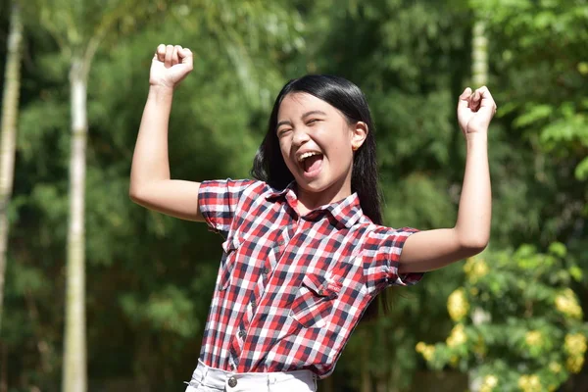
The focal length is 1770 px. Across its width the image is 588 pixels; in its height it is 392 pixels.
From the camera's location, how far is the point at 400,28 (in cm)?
1578

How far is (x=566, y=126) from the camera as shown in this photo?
9678 millimetres

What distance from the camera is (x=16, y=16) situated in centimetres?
1347

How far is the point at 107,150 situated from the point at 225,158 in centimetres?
198

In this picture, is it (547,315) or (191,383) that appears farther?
(547,315)

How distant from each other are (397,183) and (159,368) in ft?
14.9

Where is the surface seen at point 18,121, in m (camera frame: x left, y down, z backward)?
(2.61, -0.71, -16.77)

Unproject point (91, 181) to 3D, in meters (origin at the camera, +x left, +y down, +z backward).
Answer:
(1.88, -0.13, -16.48)

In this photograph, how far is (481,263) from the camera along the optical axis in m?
10.6

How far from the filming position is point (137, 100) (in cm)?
1595

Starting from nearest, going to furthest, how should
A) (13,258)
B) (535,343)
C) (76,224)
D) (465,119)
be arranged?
1. (465,119)
2. (535,343)
3. (76,224)
4. (13,258)

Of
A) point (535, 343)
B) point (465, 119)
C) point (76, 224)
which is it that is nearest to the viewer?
point (465, 119)

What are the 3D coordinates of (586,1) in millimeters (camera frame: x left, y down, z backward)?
(-1640, -1090, -9932)

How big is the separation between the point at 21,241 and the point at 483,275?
30.3 ft

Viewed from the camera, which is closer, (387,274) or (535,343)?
(387,274)

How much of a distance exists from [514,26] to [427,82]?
6530mm

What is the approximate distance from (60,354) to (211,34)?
239 inches

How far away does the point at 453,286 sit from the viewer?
1605 cm

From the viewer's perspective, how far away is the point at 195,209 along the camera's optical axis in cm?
320

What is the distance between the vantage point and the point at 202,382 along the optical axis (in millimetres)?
2895

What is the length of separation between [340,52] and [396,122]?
1.26 metres

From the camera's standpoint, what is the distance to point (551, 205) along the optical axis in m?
16.5

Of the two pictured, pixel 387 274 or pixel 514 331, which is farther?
pixel 514 331
